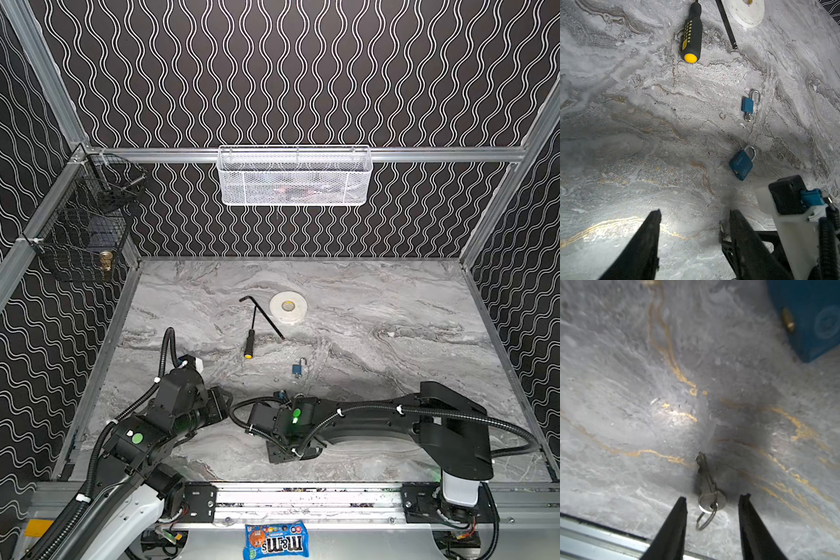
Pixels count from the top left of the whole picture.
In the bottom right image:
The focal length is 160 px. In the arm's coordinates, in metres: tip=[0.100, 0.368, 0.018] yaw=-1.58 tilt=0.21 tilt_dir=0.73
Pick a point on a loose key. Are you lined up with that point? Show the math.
Loose key: pixel (707, 488)
Where the gripper would land: (713, 492)
Gap right in the image ≈ -0.004 m
Gap up in the image ≈ 0.002 m
Image right, in the arm's axes = (cos(yaw), sin(yaw)) = (cos(-1.58), sin(-1.58)) = (-0.009, -1.000)
Image up, in the arm's axes = (-sin(yaw), cos(yaw)) = (1.000, -0.009)
Move = gap right × image right + gap up × image up = -0.004 × (-0.009, -1.000) + 0.002 × (1.000, -0.009) = (0.002, 0.004) m
Target = tip + move = (0.100, 0.368) + (0.002, 0.004) = (0.102, 0.372) m
Length of the move = √(0.002² + 0.004²) = 0.004 m
Lined up (within 0.02 m)? 0.004 < 0.02, so yes
